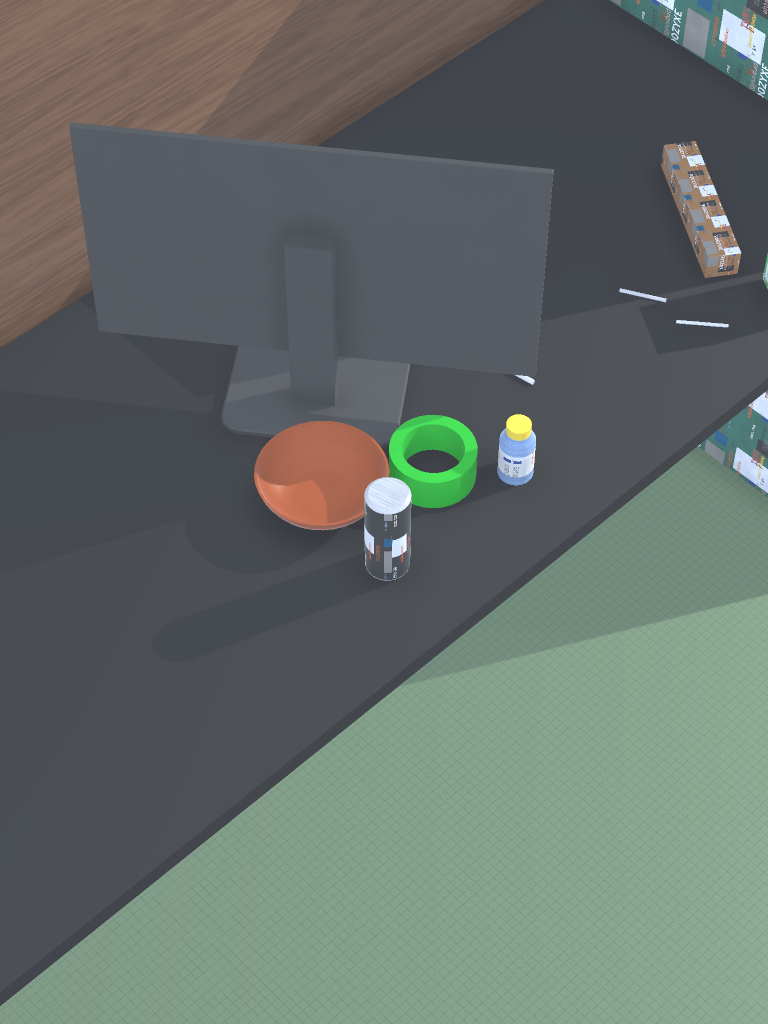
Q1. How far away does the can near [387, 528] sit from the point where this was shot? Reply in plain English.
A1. Its depth is about 2.46 m.

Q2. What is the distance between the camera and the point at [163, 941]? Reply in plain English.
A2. I'd estimate 3.11 m.

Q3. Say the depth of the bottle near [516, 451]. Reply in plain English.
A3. The camera is 2.59 m from the bottle near [516, 451].

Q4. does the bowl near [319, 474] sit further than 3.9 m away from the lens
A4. no

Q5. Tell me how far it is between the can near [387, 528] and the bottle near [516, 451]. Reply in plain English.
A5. Around 0.22 m.

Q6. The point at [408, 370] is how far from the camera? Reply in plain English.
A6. That's 2.74 m.

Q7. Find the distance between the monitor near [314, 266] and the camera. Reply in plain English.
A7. That's 2.51 m.

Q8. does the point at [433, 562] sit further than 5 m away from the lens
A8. no

